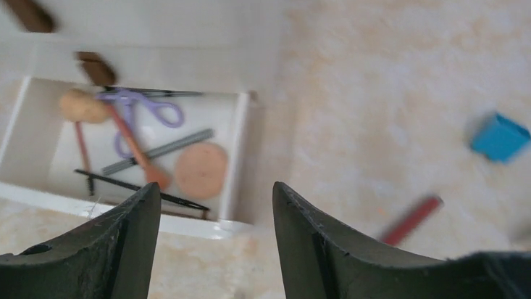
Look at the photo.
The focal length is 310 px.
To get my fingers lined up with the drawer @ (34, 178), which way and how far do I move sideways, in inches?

Roughly 8.4 inches to the left.

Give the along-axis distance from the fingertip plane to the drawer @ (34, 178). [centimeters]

11.9 centimeters forward.

